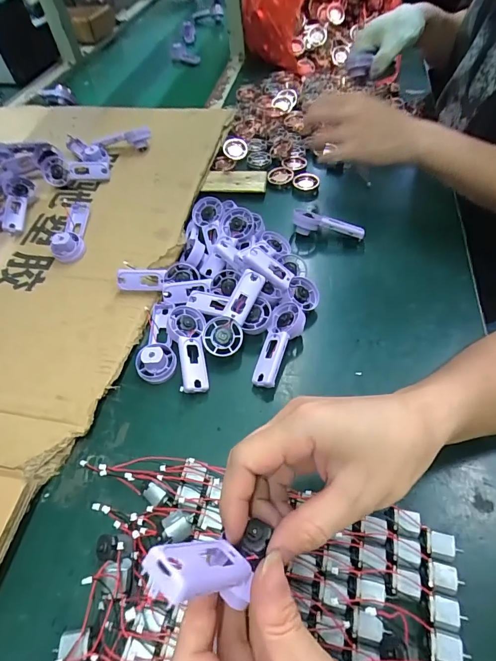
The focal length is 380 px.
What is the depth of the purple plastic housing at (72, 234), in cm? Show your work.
Edges: (74, 203), (67, 263)
Actual size: about 7.7 cm
Size in the image = sqrt((74 - 67)^2 + (263 - 203)^2) = 60 px
Depth = focal length * actual size / size in the image = 380 * 7.7 / 60 = 48.8 cm
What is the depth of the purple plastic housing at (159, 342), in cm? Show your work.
Edges: (169, 303), (151, 384)
Actual size: about 8.6 cm
Size in the image = sqrt((169 - 151)^2 + (384 - 303)^2) = 83 px
Depth = focal length * actual size / size in the image = 380 * 8.6 / 83 = 39.4 cm
